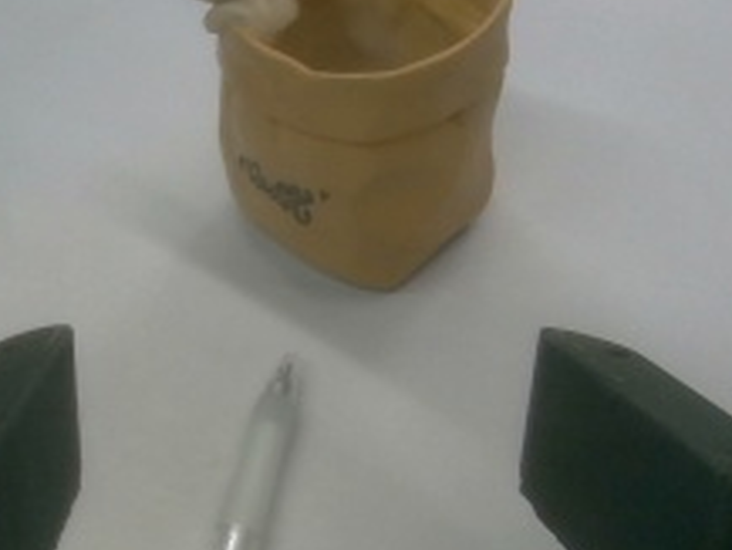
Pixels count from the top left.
1. Estimate how far from the lens the cup near column 366, row 106 is. Tell me briefly.
17.8 centimetres.
2. So how much further back is the spot at pixel column 666, row 102 than the spot at pixel column 21, row 312, then? Tell me briefly.
The spot at pixel column 666, row 102 is farther by 5.2 centimetres.
3. Let me know the depth of the pen near column 231, row 548. Tell me briefly.
Around 16.6 centimetres.
4. Identify the one closer to the camera: the spot at pixel column 295, row 396 or the spot at pixel column 558, row 123. Tell me briefly.
The closer one is the spot at pixel column 295, row 396.
5. I'm checking: the spot at pixel column 602, row 494 further than 20 centimetres from the camera? True or false?
False.
6. How far from the camera would you say the spot at pixel column 332, row 443 is? Tell me briefly.
That's 19.5 centimetres.
